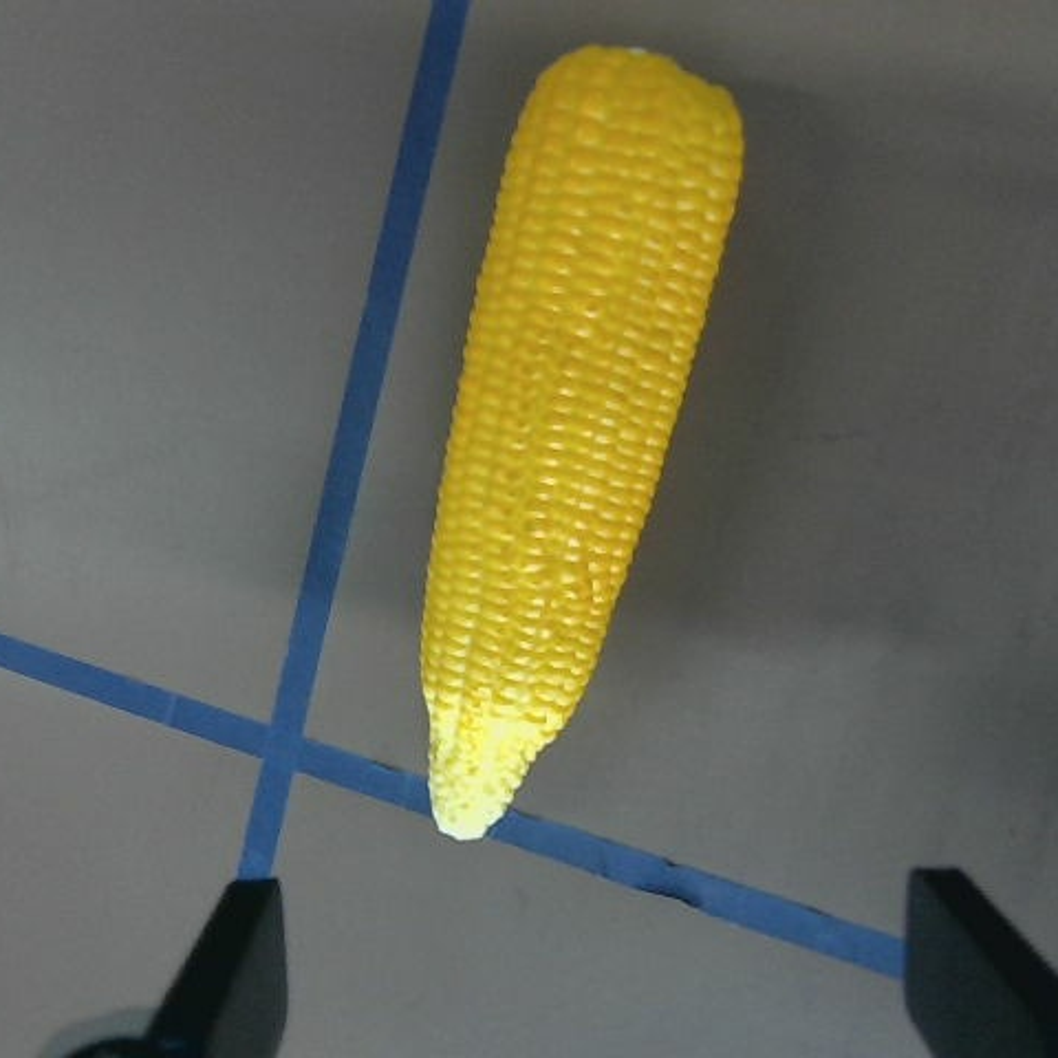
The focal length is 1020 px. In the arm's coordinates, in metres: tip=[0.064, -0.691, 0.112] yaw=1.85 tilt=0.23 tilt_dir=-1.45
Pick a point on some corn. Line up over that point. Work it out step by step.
Corn: pixel (620, 181)
Spot straight below the gripper: (645, 730)
Offset right in the image ≈ -0.001 m
Offset up in the image ≈ 0.126 m
Image right, in the arm's axes = (cos(yaw), sin(yaw)) = (cos(1.85), sin(1.85)) = (-0.276, 0.961)
Image up, in the arm's axes = (-sin(yaw), cos(yaw)) = (-0.961, -0.276)
Move = offset right · image right + offset up · image up = -0.001 · (-0.276, 0.961) + 0.126 · (-0.961, -0.276) = (-0.121, -0.036) m
New position = tip + move = (0.064, -0.691) + (-0.121, -0.036) = (-0.057, -0.727) m
Length of the move = √((-0.121)² + (-0.036)²) = 0.126 m
Lined up before moving (within 0.02 m)? 0.126 ≥ 0.02, so no
